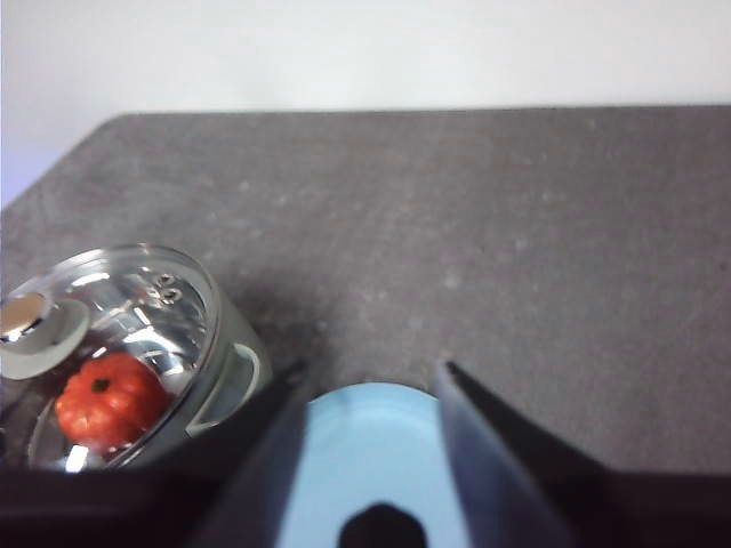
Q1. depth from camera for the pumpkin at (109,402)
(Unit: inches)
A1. about 15.8 in

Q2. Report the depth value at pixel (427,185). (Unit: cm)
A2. about 65.8 cm

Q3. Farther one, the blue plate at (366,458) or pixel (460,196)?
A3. pixel (460,196)

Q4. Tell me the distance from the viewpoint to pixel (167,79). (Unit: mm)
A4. about 917 mm

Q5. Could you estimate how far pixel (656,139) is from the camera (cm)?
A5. about 62.0 cm

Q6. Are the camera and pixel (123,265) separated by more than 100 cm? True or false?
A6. false

